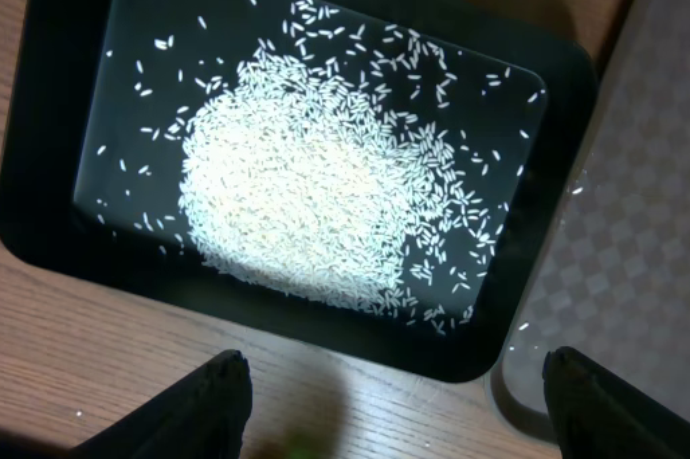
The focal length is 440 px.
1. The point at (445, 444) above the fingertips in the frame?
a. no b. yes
a.
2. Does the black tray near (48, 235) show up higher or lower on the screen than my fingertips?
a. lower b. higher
b.
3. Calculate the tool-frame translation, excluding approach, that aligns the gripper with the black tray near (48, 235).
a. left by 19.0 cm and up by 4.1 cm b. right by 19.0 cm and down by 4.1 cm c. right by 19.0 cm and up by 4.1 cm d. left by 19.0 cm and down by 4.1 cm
d.
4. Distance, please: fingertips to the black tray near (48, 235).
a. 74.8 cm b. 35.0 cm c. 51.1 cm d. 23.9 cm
d.
